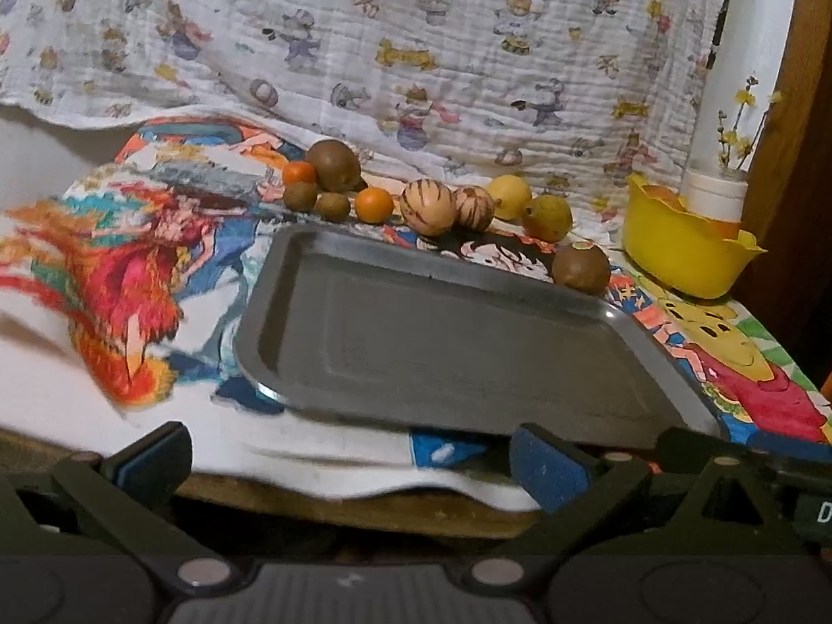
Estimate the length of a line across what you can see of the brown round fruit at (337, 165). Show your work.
True size: about 4.7 cm
Edges: (316, 174), (358, 158)
Apparent size = sqrt((358 - 316)^2 + (174 - 158)^2) = 45 px
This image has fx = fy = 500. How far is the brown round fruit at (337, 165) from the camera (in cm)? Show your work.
Depth = focal length * true size / apparent size = 500 * 4.7 / 45 = 52.2 cm
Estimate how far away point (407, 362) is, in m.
0.277
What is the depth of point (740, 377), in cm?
34.9
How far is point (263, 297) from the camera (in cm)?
26.7
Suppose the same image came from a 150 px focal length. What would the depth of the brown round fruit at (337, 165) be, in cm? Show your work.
Depth = focal length * true size / apparent size = 150 * 4.7 / 45 = 15.7 cm
